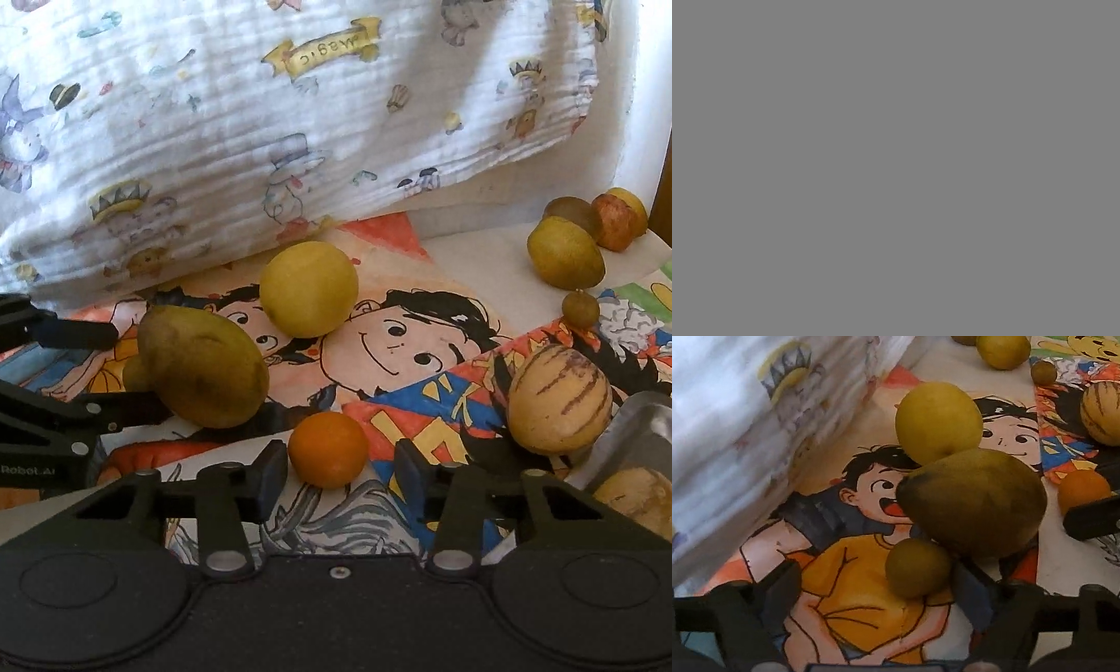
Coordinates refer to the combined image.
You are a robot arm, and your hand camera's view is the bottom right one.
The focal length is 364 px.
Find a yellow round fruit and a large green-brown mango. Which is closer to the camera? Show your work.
Yellow round fruit: pixel (938, 424), depth ≈ 20.6 cm
Large green-brown mango: pixel (973, 504), depth ≈ 14.1 cm
Depths: 14.1 < 20.6
Answer: large green-brown mango
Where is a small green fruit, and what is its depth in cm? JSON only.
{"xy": [917, 567], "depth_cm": 14.8}
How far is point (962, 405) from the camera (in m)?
0.212
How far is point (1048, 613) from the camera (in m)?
0.084
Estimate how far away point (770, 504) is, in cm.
15.3
